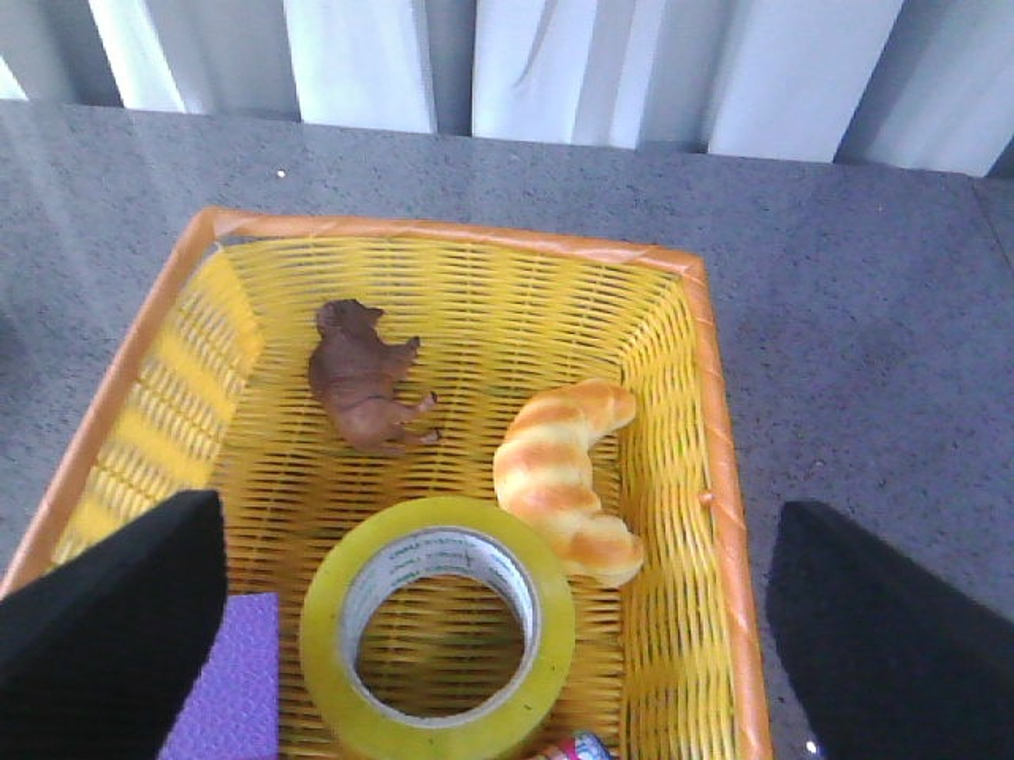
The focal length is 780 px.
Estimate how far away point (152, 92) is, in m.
0.59
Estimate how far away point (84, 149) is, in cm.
56.8
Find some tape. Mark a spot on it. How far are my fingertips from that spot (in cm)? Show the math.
Where the fingertips would meet: pixel (521, 575), depth ≈ 11.7 cm
Tape: pixel (417, 539), depth ≈ 34.7 cm
Ahead = object depth - fingertip depth = 34.7 - 11.7 = 23.0 cm
Right of the fingertips ≈ -4.0 cm
Down from the fingertips ≈ 4.7 cm
Total distance = √(ahead² + right² + down²) = √(23.0² + (-4.0)² + 4.7²) = 23.8 cm
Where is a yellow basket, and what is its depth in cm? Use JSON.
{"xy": [202, 402], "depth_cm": 40.3}
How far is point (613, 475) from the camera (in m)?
0.42
